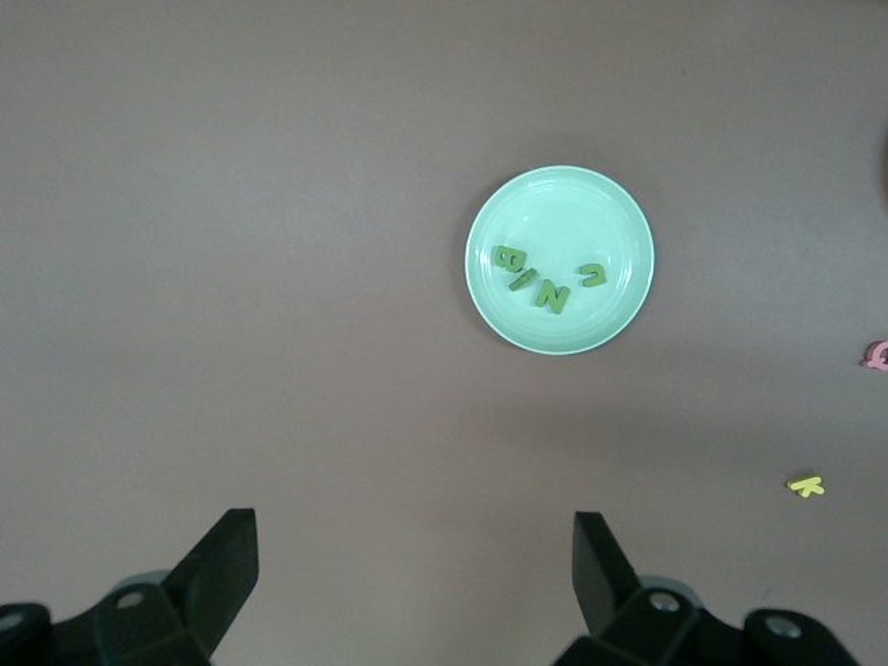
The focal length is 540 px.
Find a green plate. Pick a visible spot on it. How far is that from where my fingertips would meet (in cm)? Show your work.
Where the fingertips would meet: at (414, 542), depth ≈ 16.4 cm
Green plate: at (565, 222), depth ≈ 58.4 cm
Forward = object depth - fingertip depth = 58.4 - 16.4 = 42.0 cm
Right of the fingertips ≈ 13.7 cm
Down from the fingertips ≈ -18.9 cm
Total distance = sqrt(forward^2 + right^2 + down^2) = sqrt(42.0^2 + 13.7^2 + (-18.9)^2) = 48.1 cm
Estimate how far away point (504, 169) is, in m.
0.587
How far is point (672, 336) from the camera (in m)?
0.602
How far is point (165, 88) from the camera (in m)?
0.594
